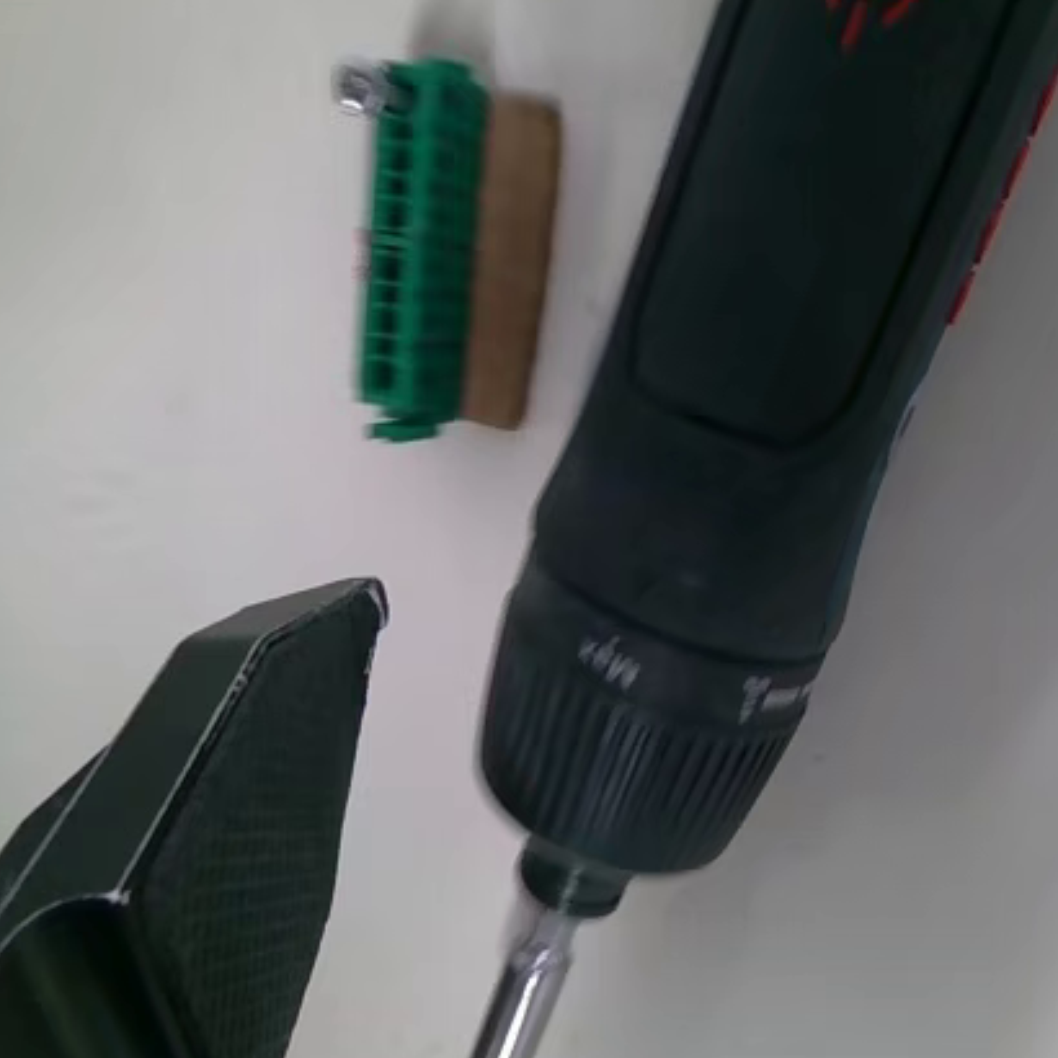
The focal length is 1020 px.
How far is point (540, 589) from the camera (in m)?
0.11
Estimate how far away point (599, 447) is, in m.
0.11
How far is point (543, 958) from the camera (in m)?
0.12
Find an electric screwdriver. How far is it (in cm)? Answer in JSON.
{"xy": [881, 63], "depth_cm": 9.4}
